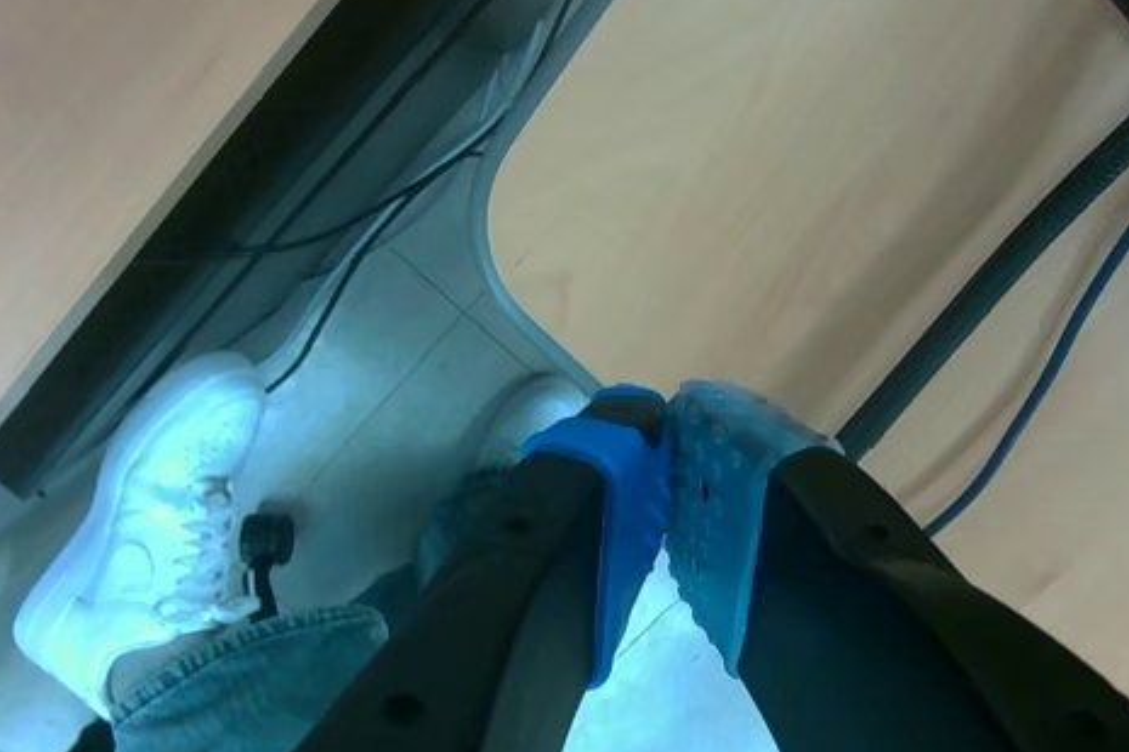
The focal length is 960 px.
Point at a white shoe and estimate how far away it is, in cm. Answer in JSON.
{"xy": [149, 571], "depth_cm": 64.2}
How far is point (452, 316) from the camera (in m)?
1.172
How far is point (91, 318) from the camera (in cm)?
56.0
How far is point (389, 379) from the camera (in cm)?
119.6
